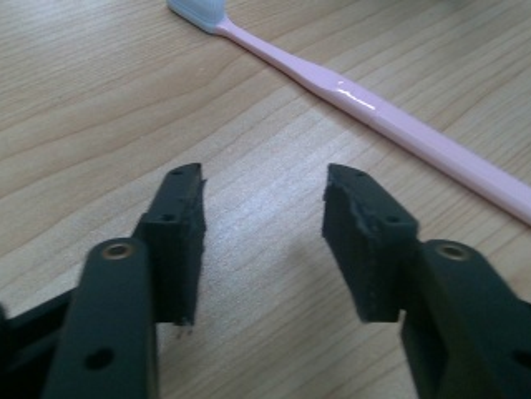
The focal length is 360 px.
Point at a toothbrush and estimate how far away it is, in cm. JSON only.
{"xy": [460, 163], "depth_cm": 13.7}
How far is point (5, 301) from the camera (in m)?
0.103
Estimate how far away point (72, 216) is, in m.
0.115
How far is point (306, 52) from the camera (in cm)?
15.7
